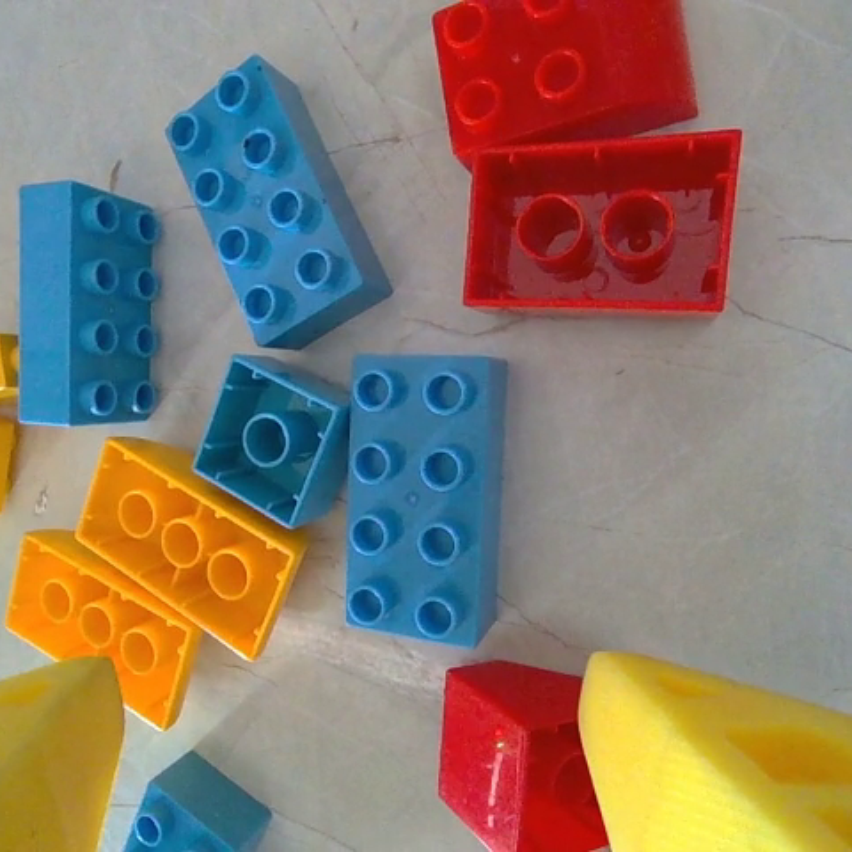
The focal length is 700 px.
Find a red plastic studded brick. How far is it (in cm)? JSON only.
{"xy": [533, 70], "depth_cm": 13.8}
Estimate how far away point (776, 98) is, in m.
0.137
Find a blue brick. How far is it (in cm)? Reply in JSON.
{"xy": [304, 270], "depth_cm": 15.9}
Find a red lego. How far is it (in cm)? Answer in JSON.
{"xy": [620, 222], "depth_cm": 13.6}
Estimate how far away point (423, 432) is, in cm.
15.3
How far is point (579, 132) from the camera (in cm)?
14.0
